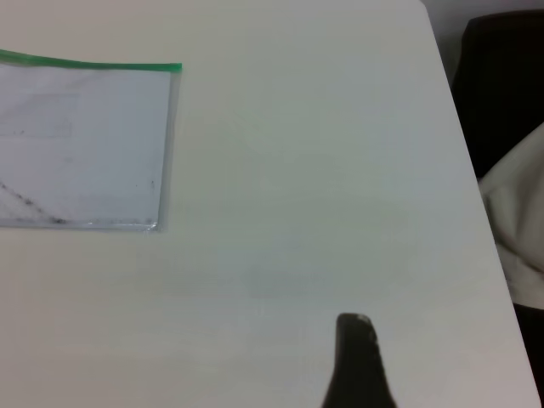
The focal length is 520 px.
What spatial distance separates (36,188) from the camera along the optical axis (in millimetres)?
541

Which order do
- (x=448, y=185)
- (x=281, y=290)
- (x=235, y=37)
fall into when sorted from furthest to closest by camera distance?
1. (x=235, y=37)
2. (x=448, y=185)
3. (x=281, y=290)

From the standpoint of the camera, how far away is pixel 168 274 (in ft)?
1.642

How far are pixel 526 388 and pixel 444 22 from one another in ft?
1.935

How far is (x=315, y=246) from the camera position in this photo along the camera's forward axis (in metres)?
0.529

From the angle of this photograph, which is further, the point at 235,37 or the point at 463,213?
the point at 235,37

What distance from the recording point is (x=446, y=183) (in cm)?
58.4

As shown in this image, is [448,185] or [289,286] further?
[448,185]

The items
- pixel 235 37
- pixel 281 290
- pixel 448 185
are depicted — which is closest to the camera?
pixel 281 290

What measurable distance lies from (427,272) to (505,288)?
77 millimetres

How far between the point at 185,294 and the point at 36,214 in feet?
0.576

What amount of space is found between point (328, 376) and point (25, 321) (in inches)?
10.79

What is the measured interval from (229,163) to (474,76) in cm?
45.7

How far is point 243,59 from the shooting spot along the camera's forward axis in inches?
26.20

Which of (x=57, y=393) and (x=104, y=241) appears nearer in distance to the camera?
(x=57, y=393)

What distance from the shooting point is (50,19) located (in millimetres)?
678

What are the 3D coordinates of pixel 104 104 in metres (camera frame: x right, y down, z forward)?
(-0.190, -0.121, 0.608)

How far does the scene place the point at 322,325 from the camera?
0.484 meters

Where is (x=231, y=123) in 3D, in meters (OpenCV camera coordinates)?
(-0.042, -0.100, 0.608)

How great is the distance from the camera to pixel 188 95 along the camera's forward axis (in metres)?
0.626

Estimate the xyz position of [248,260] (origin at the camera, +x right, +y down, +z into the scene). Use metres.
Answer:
(-0.019, 0.052, 0.515)

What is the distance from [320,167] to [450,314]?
0.680 feet

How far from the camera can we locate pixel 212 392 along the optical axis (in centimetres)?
44.6
